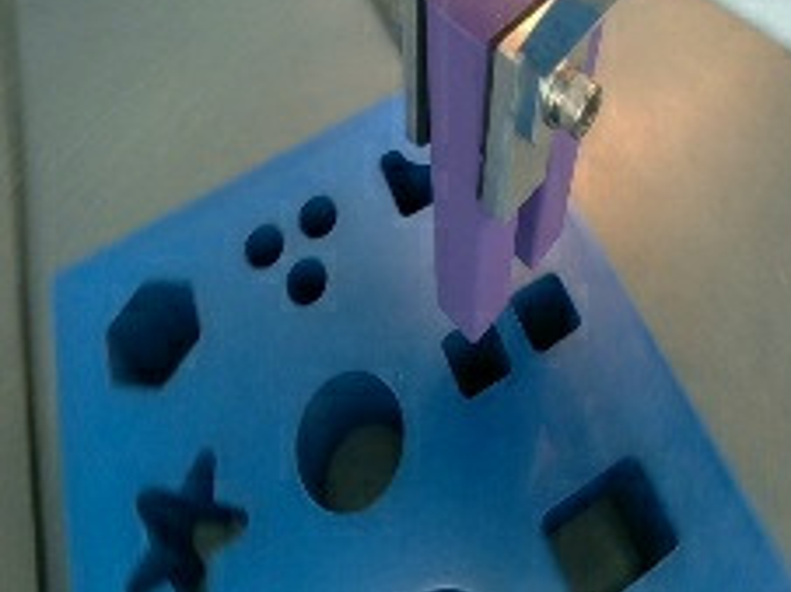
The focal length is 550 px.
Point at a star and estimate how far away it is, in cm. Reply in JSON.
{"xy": [183, 527], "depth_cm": 24.0}
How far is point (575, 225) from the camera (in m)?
0.247
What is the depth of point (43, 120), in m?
0.362
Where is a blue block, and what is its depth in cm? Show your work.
Pixel: (211, 359)
Edges: (61, 402), (687, 402)
Size in pixels = 687 − 61 = 626 px
Real size ≈ 25.4 cm
Distance = focal length × real size / size in pixels = 550 × 25.4 / 626 = 22.3 cm
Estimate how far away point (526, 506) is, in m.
0.200
